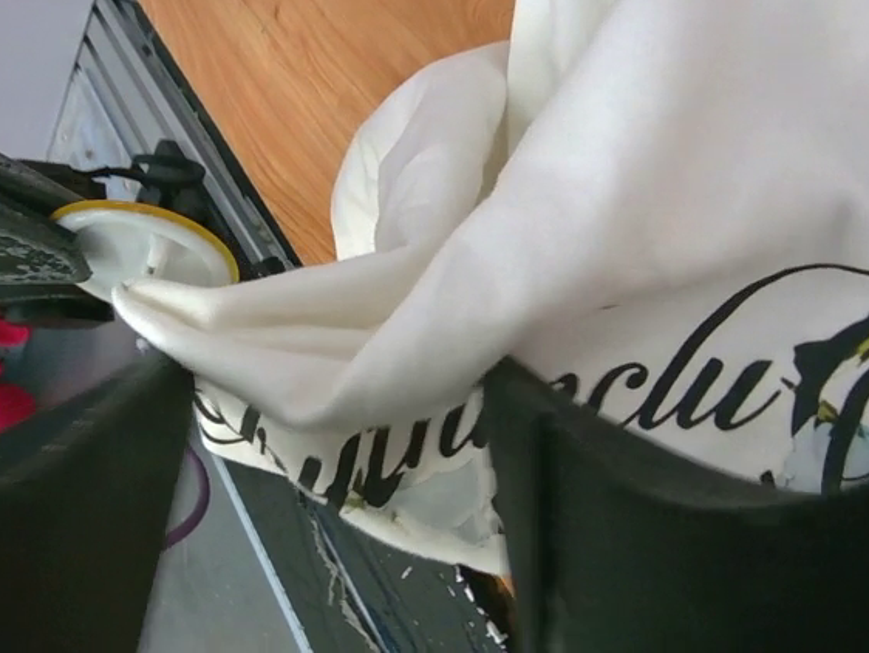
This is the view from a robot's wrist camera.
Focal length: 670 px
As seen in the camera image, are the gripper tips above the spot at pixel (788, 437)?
Yes.
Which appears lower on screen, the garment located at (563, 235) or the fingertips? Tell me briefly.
In the image, the fingertips appear lower than the garment located at (563, 235).
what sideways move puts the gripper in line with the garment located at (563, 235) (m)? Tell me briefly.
Should be 0.038 m to the right.
